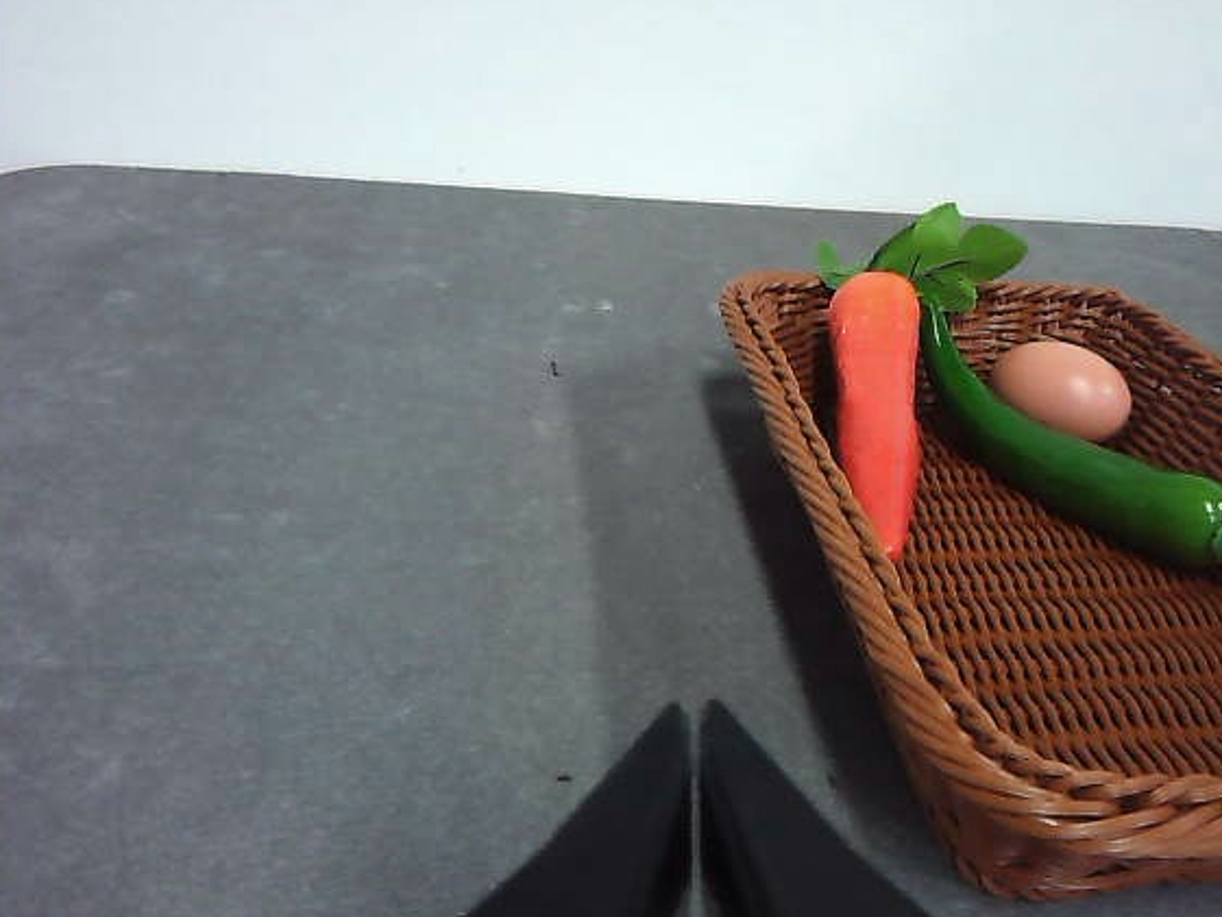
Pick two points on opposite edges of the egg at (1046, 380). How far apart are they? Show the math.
True size ≈ 5.9 cm
Endpoints: (994, 363), (1131, 409)
Size in pixels = √((1131 - 994)² + (409 - 363)²) = 145 px
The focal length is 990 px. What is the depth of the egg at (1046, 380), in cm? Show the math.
Distance from the camera = focal length · true size / size in pixels = 990 · 5.9 / 145 = 40.3 cm
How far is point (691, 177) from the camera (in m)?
0.74
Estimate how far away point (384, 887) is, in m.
0.24
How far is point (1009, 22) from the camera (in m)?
0.70
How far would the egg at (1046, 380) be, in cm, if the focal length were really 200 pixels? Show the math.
Distance from the camera = focal length · true size / size in pixels = 200 · 5.9 / 145 = 8.1 cm
